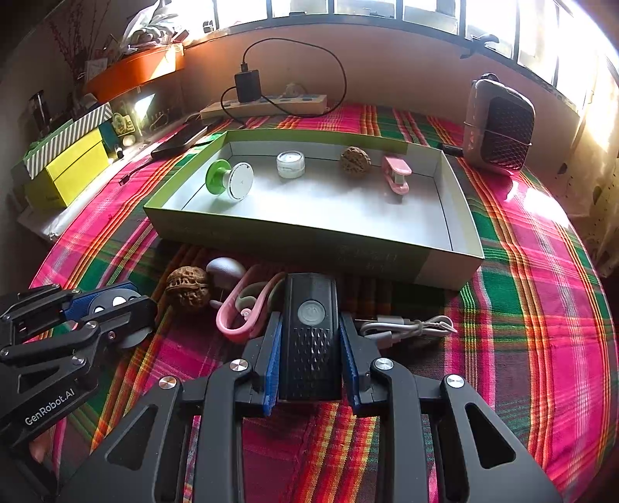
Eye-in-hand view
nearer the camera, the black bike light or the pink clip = black bike light
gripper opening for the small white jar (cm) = 2.7
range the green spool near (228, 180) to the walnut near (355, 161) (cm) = 11.3
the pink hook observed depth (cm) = 11.1
